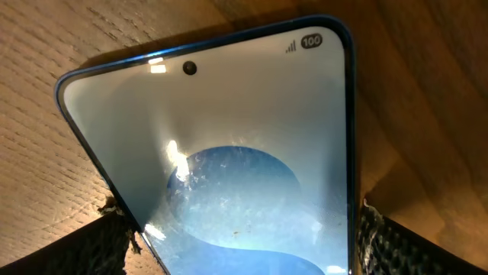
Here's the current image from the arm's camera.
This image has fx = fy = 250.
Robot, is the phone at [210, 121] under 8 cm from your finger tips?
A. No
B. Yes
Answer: B. Yes
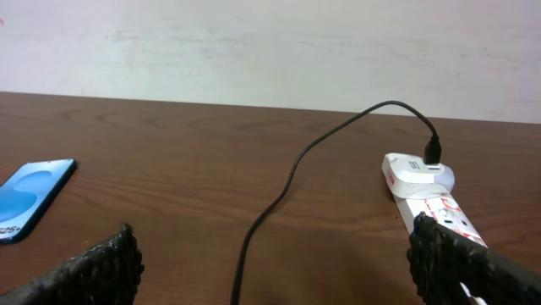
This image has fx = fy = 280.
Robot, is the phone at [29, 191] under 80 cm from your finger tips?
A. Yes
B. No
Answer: A. Yes
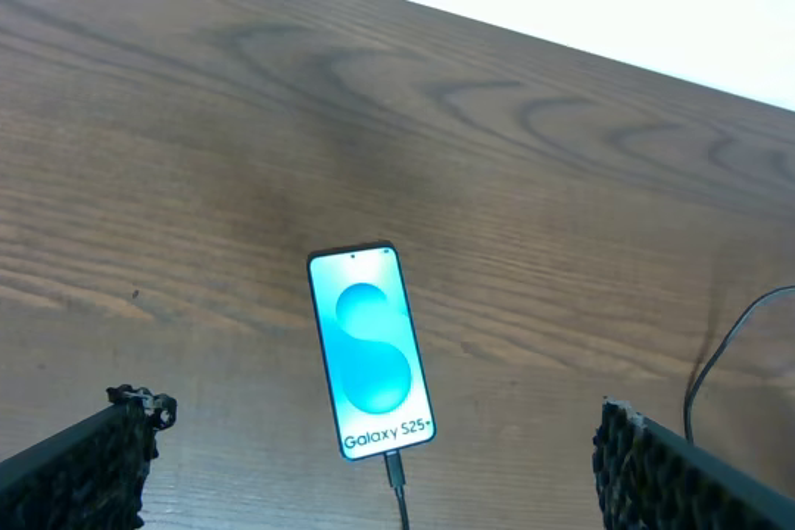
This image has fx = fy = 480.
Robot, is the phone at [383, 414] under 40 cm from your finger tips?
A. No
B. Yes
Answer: B. Yes
